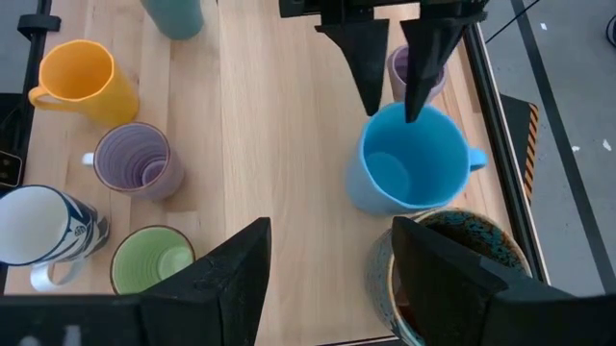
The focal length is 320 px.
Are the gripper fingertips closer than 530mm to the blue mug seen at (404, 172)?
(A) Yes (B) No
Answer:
A
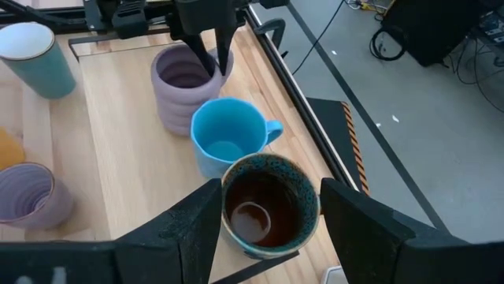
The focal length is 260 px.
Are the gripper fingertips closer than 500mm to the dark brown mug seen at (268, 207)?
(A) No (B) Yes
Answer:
B
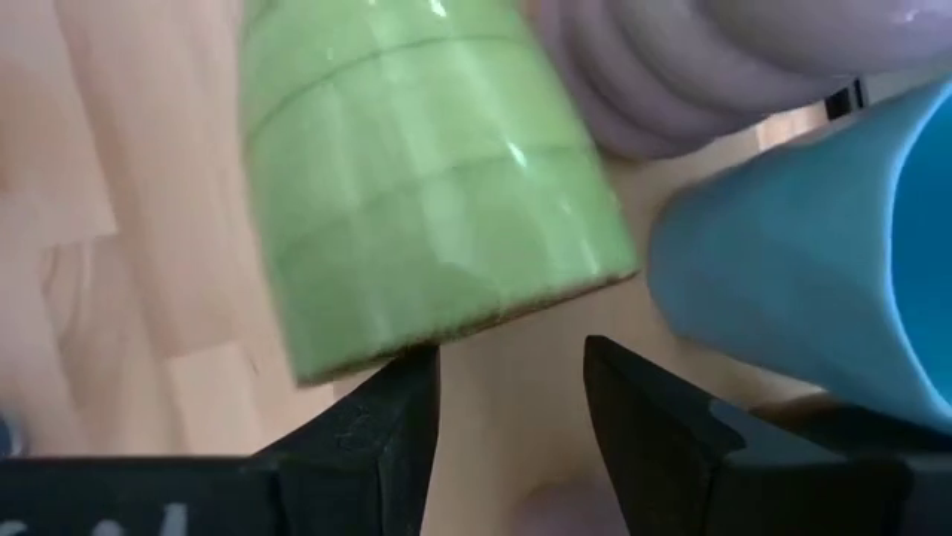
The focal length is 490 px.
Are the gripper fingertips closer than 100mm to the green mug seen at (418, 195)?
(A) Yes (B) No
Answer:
A
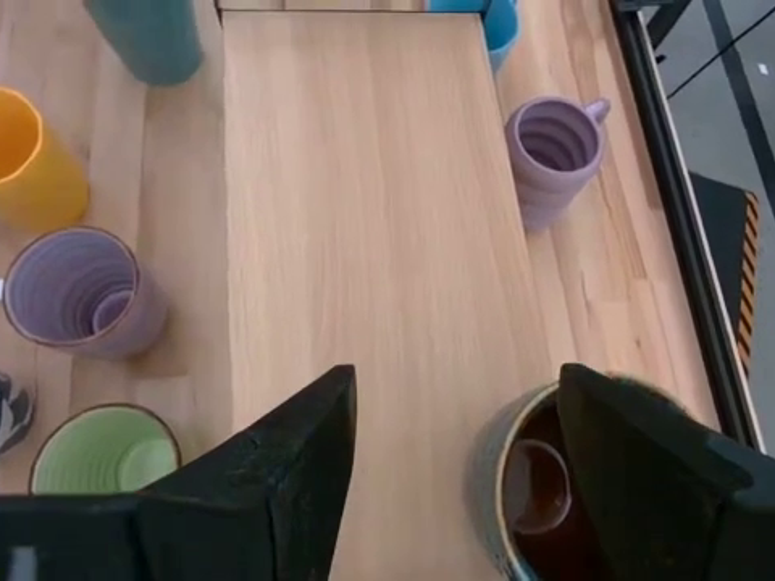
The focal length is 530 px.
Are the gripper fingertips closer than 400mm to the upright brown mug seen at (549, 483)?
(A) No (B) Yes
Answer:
B
